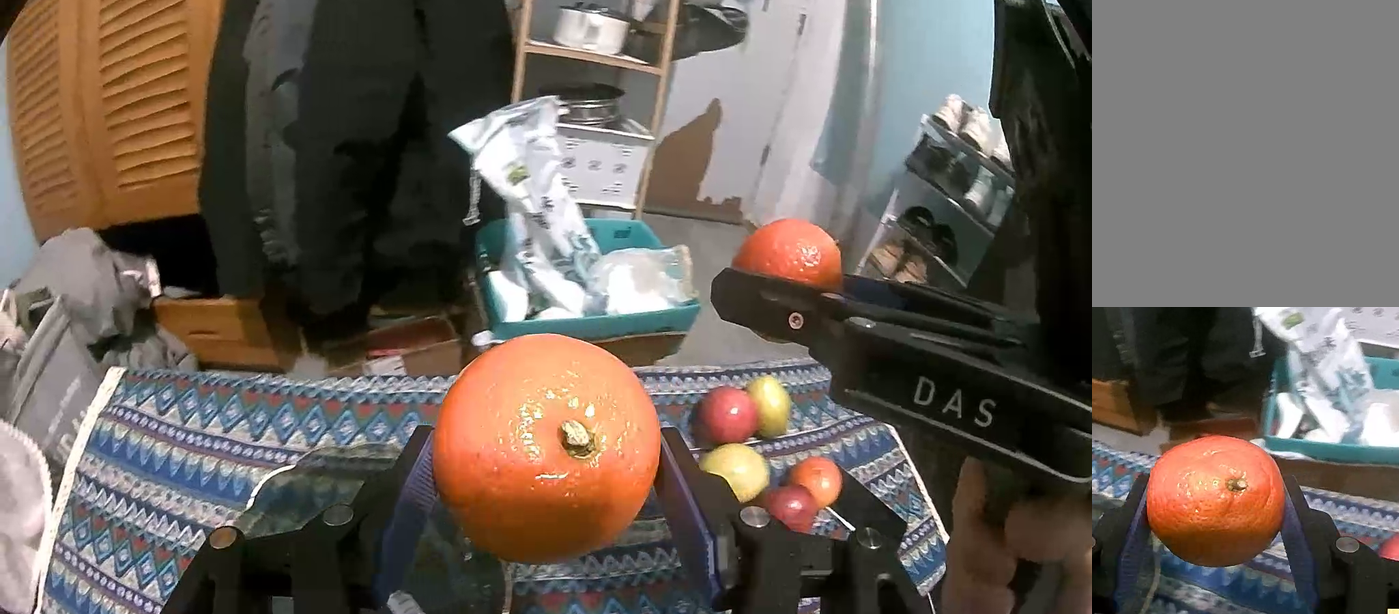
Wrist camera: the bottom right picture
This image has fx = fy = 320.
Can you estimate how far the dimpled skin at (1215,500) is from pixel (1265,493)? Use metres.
~0.016 m
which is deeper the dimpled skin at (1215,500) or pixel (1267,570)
Pixel (1267,570)
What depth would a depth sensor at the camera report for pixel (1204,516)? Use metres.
~0.090 m
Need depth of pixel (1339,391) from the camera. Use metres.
~0.578 m
